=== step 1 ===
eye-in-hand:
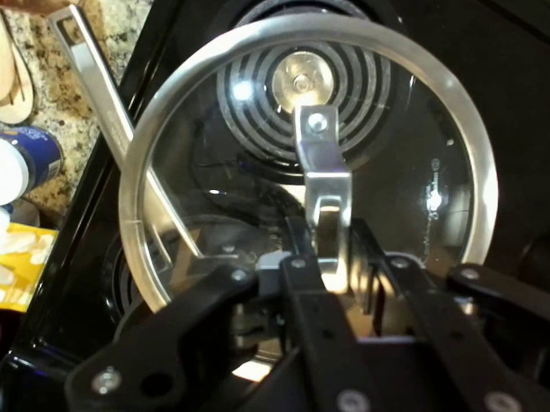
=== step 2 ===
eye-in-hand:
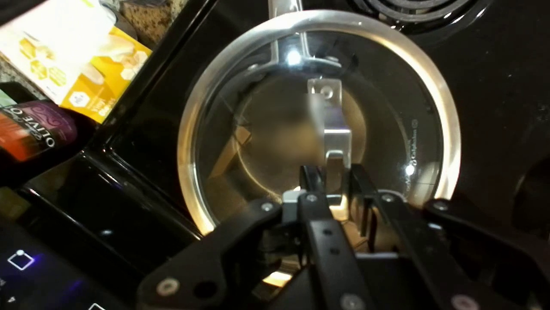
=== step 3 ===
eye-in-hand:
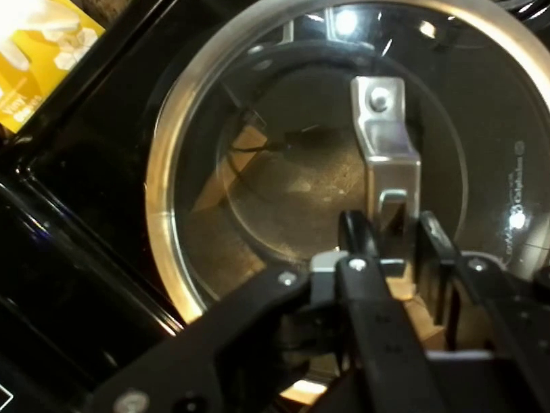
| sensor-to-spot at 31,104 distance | 44 centimetres |
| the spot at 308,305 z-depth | 12 centimetres |
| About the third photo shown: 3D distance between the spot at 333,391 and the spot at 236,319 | 3 centimetres |
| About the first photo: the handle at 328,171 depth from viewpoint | 16 centimetres |
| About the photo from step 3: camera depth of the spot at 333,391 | 9 centimetres |
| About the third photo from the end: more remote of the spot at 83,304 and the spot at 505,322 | the spot at 83,304 |
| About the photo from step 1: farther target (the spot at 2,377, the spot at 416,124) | the spot at 2,377 |
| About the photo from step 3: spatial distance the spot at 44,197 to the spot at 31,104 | 8 centimetres |
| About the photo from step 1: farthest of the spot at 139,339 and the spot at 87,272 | the spot at 87,272 |
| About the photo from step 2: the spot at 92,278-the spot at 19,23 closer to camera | the spot at 92,278 |
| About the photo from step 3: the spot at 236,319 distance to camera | 11 centimetres |
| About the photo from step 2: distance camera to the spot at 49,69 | 37 centimetres |
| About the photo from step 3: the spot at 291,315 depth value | 11 centimetres |
